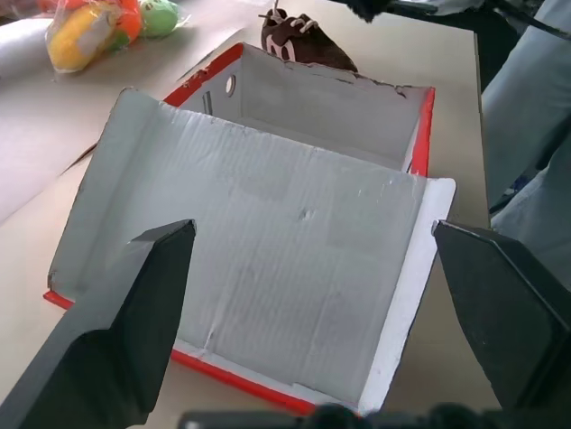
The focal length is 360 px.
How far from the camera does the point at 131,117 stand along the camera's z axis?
0.235 metres

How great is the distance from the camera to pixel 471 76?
0.543m

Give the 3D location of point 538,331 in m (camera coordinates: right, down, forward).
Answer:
(0.046, 0.021, 0.063)

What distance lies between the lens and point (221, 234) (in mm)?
223

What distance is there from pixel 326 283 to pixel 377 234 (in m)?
0.042

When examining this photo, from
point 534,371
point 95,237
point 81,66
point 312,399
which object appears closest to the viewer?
point 534,371

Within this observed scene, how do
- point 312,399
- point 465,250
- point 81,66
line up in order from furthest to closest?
point 81,66 → point 312,399 → point 465,250

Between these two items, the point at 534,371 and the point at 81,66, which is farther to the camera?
the point at 81,66

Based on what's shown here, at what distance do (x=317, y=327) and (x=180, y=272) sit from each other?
136 millimetres

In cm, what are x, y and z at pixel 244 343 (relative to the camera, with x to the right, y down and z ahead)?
(-2.4, 7.6, 20.9)

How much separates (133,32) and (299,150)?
1.175 feet

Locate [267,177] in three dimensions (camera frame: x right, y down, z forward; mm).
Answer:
(-12, -24, 227)

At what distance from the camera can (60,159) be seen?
30.9 cm

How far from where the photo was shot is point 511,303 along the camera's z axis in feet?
0.230

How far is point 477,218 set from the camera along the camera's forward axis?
311 millimetres

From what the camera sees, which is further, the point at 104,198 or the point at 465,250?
the point at 104,198

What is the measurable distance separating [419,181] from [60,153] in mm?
302

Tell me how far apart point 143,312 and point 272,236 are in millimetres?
152

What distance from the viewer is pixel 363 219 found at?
216 millimetres

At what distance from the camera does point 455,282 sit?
3.66 inches

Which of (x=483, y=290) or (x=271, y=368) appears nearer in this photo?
(x=483, y=290)

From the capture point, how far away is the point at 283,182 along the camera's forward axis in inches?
8.89
